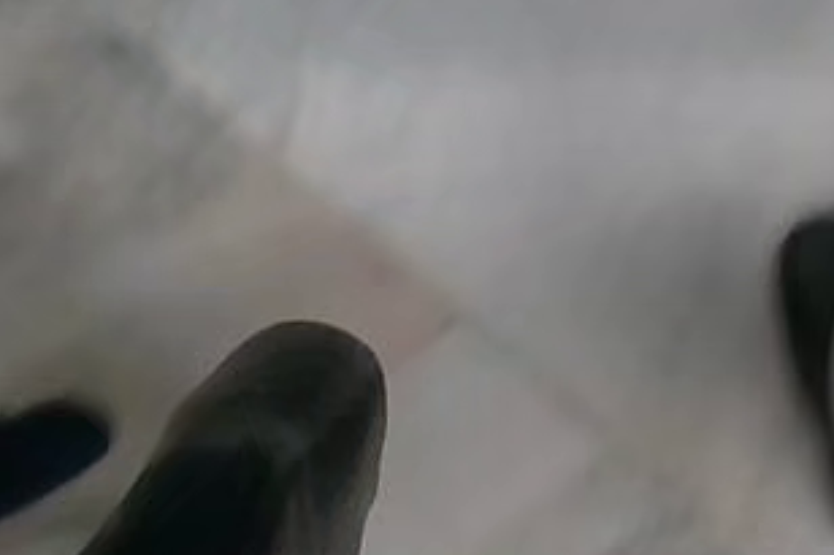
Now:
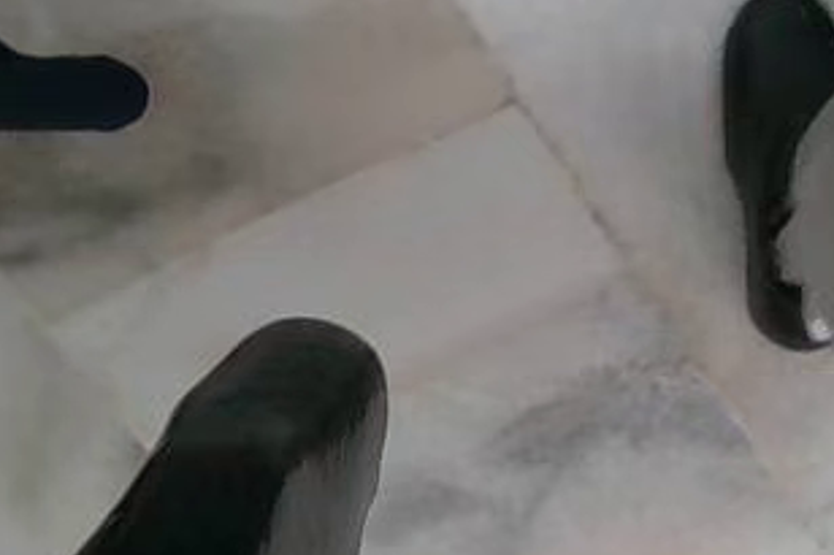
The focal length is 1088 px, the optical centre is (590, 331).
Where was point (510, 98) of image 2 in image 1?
[453, 316]
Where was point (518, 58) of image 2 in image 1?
[449, 276]
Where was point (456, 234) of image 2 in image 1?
[433, 458]
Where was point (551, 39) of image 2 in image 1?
[475, 250]
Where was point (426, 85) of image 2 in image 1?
[367, 325]
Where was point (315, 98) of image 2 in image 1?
hidden
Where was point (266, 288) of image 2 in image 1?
out of view
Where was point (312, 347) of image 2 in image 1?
on the gripper
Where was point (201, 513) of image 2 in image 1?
on the gripper
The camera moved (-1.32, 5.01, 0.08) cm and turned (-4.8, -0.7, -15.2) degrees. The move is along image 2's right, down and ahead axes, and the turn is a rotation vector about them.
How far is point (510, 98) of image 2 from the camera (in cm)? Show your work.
In image 1: (453, 316)
Lens distortion: small
Without the rotation = (453, 316) rotated by (4.8, 0.7, 15.2) degrees = (486, 192)
Parallax in y = 192 - 98 = 94 px
Pixels from centre = 192 - 331 = -139 px
Depth = (focal length × move down - pixels from centre × move ahead) / parallax = (1088 × 5.01 - (-139) × 0.08) / 94 = (5450.88 - (-11.12)) / 94 = 5462 / 94 = 58.1 cm
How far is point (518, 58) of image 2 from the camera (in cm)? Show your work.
In image 1: (449, 276)
Lens distortion: small
Without the rotation = (449, 276) rotated by (4.8, 0.7, 15.2) degrees = (493, 152)
Parallax in y = 152 - 58 = 94 px
Pixels from centre = 152 - 331 = -179 px
Depth = (focal length × move down - pixels from centre × move ahead) / parallax = (1088 × 5.01 - (-179) × 0.08) / 94 = (5450.88 - (-14.32)) / 94 = 5465.2 / 94 = 58.1 cm
